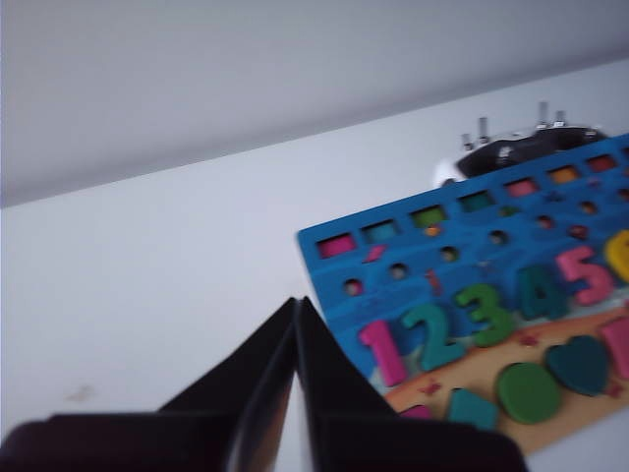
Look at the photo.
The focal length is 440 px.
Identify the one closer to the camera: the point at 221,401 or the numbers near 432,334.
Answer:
The point at 221,401.
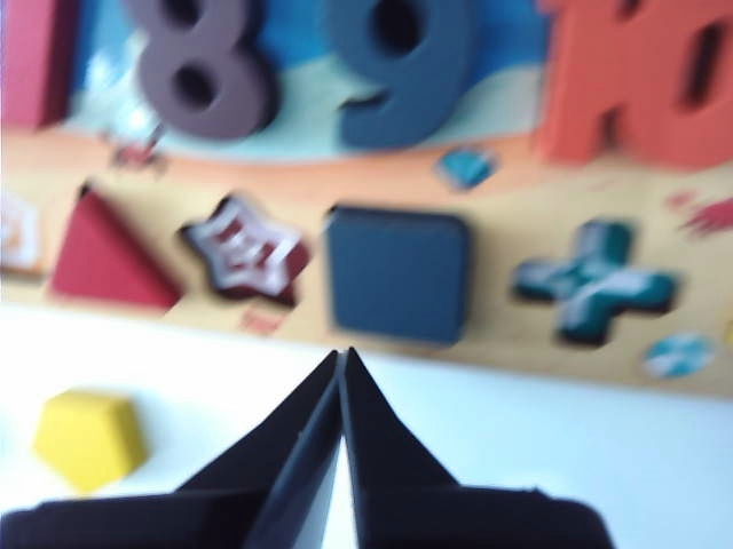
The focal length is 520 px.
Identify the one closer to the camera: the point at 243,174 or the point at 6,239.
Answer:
The point at 243,174.
